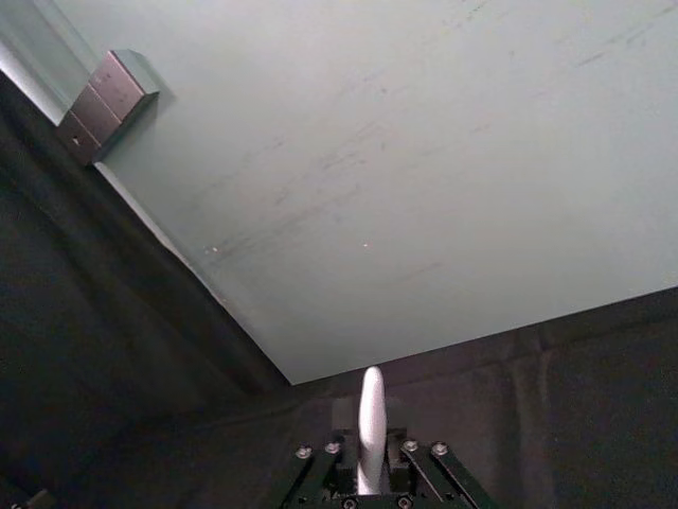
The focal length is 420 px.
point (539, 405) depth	32 centimetres
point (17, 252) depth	80 centimetres
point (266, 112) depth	71 centimetres
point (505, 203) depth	66 centimetres
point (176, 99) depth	75 centimetres
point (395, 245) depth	77 centimetres
